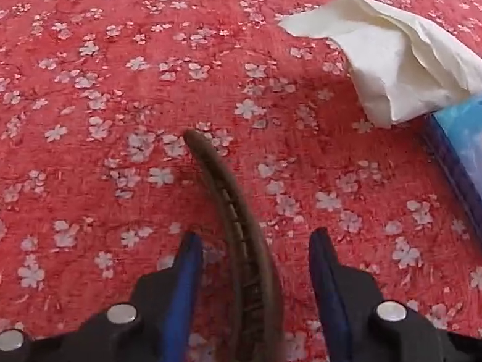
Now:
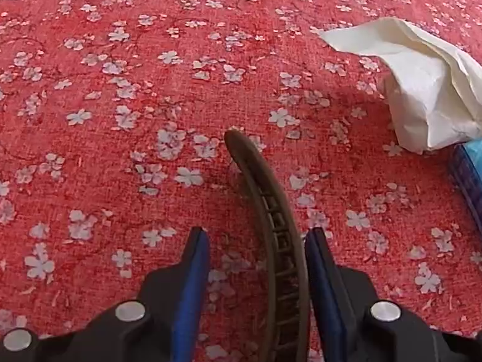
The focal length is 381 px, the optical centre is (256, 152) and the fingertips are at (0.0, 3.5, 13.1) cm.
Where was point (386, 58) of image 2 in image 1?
[338, 38]
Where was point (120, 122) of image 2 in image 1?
[93, 132]
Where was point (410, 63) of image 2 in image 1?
[366, 39]
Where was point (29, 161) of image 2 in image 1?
[14, 180]
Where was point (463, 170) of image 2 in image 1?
[436, 139]
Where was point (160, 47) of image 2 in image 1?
[128, 55]
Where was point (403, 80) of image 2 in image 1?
[355, 58]
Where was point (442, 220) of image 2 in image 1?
[418, 192]
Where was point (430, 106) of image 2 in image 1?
[389, 80]
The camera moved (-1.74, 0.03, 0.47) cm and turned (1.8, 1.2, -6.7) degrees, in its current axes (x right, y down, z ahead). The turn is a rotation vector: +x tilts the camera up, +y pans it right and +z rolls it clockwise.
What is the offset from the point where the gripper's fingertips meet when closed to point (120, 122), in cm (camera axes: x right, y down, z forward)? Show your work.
Same point in image 1: (93, 132)
Lens distortion: too large to triangulate
Depth: about 15.8 cm
Right of the camera: about -5.9 cm
Down from the camera: about -1.3 cm
Offset = (right, down, depth) - fingertips = (-5.9, -1.3, 15.8) - (0.0, 3.5, 13.1) = (-5.9, -4.8, 2.7) cm
Between the fingers? no
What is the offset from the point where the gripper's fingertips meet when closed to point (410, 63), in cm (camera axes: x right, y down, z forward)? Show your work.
Same point in image 1: (366, 39)
Lens distortion: too large to triangulate
Depth: about 14.7 cm
Right of the camera: about 6.5 cm
Down from the camera: about -3.7 cm
Offset = (right, down, depth) - fingertips = (6.5, -3.7, 14.7) - (0.0, 3.5, 13.1) = (6.5, -7.2, 1.6) cm
Between the fingers? no
